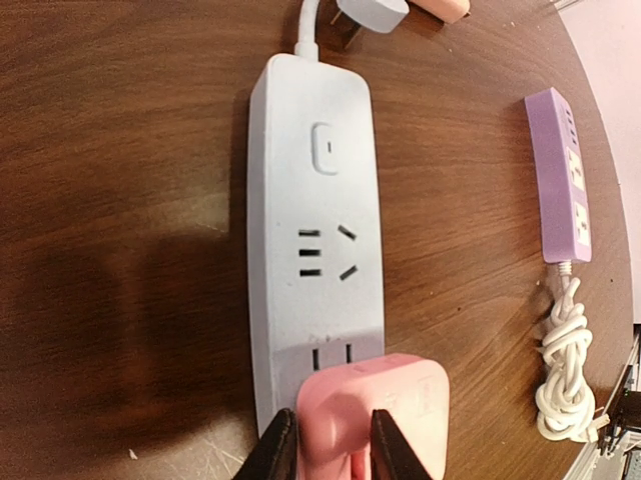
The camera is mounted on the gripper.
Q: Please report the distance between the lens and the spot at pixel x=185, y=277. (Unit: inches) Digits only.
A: 4.4
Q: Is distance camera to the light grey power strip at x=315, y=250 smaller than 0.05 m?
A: Nope
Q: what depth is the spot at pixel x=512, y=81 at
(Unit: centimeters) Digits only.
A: 25.2
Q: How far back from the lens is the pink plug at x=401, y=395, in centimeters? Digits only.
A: 10.0
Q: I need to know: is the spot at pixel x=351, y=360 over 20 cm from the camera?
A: Nope
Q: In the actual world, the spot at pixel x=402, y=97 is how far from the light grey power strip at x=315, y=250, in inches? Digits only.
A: 4.6
